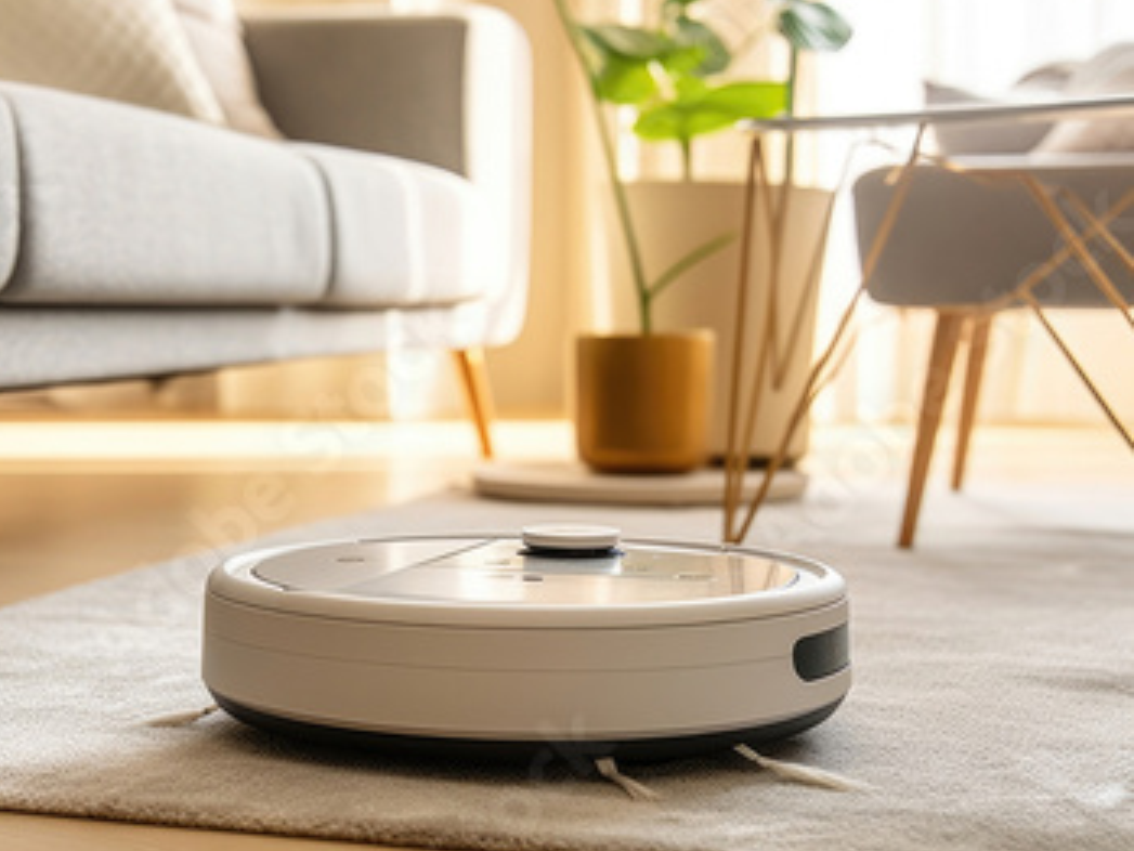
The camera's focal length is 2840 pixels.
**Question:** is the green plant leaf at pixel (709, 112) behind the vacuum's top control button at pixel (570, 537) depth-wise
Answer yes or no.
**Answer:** yes

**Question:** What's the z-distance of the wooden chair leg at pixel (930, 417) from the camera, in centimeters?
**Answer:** about 278.5 centimeters

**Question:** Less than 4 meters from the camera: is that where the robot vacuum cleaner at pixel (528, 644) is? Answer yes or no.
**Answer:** yes

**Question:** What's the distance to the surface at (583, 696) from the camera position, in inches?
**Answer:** about 69.2 inches

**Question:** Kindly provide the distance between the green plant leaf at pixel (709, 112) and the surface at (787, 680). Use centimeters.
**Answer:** about 152.8 centimeters

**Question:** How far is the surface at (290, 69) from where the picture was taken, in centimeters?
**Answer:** about 370.2 centimeters

